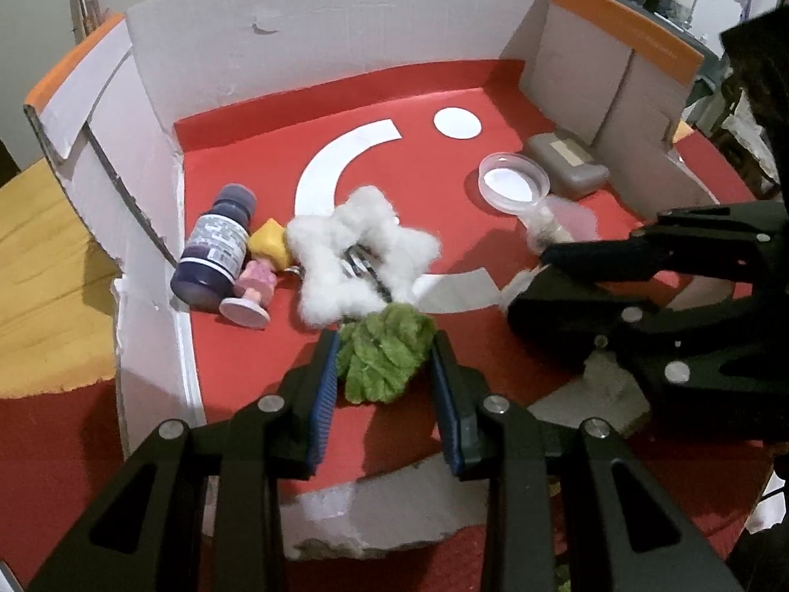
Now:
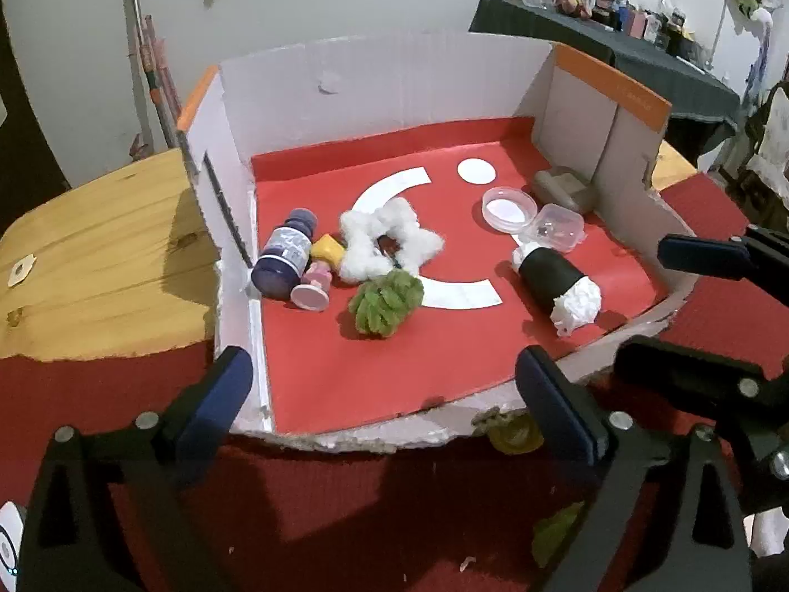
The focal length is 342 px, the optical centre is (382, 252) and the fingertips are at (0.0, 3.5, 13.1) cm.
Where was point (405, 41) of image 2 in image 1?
out of view
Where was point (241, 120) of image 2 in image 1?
[157, 76]
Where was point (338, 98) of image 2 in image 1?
[278, 38]
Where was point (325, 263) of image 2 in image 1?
[268, 261]
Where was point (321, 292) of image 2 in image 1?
[258, 308]
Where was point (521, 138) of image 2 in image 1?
[508, 84]
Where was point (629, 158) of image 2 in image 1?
[646, 115]
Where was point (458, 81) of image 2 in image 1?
[431, 13]
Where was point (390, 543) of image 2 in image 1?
out of view
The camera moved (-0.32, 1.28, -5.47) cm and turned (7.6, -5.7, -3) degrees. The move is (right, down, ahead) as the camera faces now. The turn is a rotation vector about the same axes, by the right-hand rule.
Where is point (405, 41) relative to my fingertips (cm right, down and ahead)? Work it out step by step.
In image 1: out of view, so can't triangulate
Estimated depth ≈ 21.8 cm
Right of the camera ≈ 1.7 cm
Down from the camera ≈ -15.6 cm
Offset = (right, down, depth) - fingertips = (1.7, -15.6, 21.8) - (0.0, 3.5, 13.1) = (1.7, -19.1, 8.7) cm
Between the fingers? no
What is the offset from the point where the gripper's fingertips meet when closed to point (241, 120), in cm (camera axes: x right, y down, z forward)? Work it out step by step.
In image 1: (157, 76)
Lens distortion: too large to triangulate
Estimated depth ≈ 21.9 cm
Right of the camera ≈ -10.2 cm
Down from the camera ≈ -9.5 cm
Offset = (right, down, depth) - fingertips = (-10.2, -9.5, 21.9) - (0.0, 3.5, 13.1) = (-10.2, -13.0, 8.8) cm
Between the fingers? no
